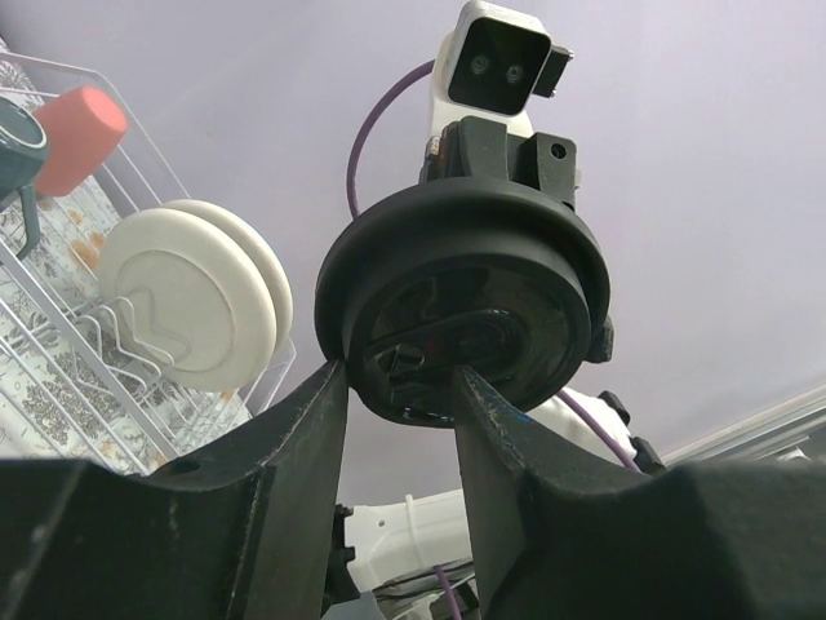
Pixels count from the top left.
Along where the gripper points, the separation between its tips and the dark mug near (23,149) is 9.8 inches.
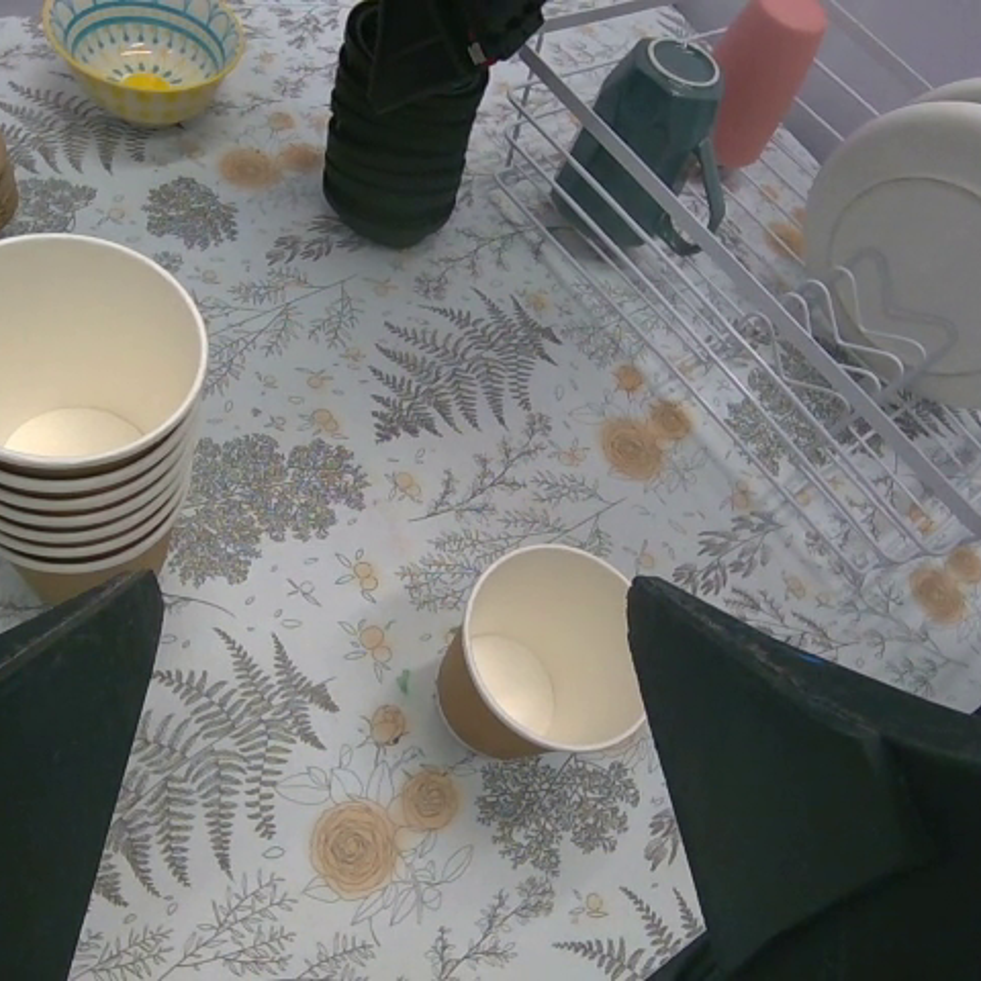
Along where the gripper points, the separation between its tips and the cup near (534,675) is 4.4 inches.
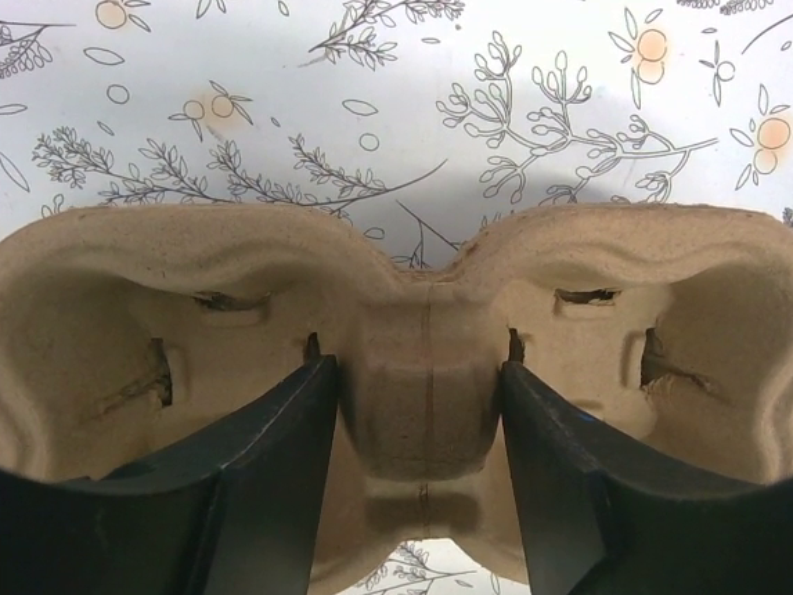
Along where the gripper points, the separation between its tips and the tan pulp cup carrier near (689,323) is 0.8 inches.
